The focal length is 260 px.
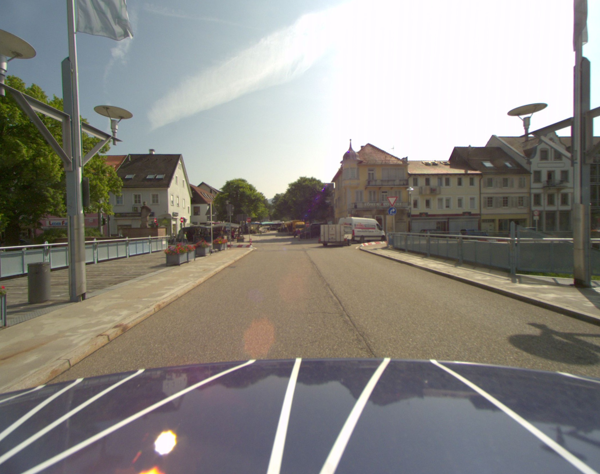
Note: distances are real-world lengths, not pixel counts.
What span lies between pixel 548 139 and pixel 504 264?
344 cm

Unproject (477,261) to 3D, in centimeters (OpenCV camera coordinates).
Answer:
(594, 82, 884)

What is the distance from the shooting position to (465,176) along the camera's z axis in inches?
1488

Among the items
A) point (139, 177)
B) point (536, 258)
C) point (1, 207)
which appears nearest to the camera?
point (536, 258)

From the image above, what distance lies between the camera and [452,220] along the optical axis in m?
37.8

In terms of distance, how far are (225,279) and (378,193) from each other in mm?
32210

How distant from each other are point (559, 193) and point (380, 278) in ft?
158

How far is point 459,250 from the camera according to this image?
31.9 feet

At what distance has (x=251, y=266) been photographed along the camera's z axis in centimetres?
1124

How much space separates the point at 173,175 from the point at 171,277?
3211 cm

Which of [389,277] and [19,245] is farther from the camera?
[19,245]

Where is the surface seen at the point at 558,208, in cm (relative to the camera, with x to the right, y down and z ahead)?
(3879, -434, 3930)

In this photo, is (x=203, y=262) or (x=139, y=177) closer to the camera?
(x=203, y=262)

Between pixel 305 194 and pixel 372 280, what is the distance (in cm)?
3346

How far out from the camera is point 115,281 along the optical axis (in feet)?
26.7

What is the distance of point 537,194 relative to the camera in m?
39.0

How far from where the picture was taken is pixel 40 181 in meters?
16.5

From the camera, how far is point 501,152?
42.5m

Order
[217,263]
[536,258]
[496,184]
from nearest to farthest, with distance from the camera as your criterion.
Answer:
1. [536,258]
2. [217,263]
3. [496,184]

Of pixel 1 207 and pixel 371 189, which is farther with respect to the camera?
pixel 371 189

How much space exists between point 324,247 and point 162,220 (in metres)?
24.7

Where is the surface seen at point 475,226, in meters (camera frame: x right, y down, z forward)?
(25.53, -1.52, 38.23)

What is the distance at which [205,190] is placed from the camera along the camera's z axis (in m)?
58.7
